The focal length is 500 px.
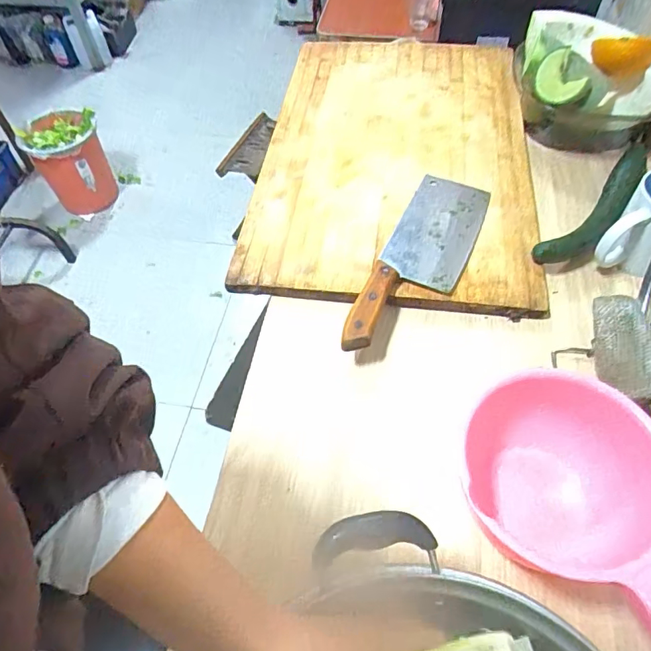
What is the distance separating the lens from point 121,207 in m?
1.716

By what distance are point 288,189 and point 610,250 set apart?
401 millimetres

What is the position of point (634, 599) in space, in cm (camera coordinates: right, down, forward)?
(19.9, 17.7, 32.2)

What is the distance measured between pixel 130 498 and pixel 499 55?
0.889m

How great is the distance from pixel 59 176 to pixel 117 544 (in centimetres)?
171.1

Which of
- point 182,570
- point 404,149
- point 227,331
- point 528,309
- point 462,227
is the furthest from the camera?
point 227,331

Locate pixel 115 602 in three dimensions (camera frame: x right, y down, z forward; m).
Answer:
(-0.102, 0.134, 0.242)

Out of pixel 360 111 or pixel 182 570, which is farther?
pixel 360 111

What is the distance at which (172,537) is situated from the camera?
244 mm

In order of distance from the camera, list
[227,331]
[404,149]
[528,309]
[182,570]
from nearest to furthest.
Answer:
[182,570] → [528,309] → [404,149] → [227,331]

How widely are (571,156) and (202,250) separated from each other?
1.177 m

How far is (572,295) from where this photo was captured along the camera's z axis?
573 mm

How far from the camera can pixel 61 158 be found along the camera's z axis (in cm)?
158.6

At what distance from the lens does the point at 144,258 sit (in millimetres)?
1671

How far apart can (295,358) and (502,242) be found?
0.937ft

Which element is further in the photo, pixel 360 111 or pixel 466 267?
pixel 360 111

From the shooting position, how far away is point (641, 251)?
56.4 cm

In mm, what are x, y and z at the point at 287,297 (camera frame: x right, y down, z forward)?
(-45, -32, 588)

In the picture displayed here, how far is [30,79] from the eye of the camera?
2.324 meters

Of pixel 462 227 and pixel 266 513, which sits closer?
pixel 266 513

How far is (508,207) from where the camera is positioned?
64.8 cm

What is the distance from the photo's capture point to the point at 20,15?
214.1 centimetres

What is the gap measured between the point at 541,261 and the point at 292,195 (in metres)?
0.323
